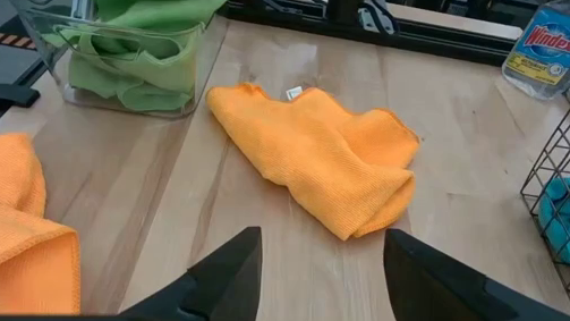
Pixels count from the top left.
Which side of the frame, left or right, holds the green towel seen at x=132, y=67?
left
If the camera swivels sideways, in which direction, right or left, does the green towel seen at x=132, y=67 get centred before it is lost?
left
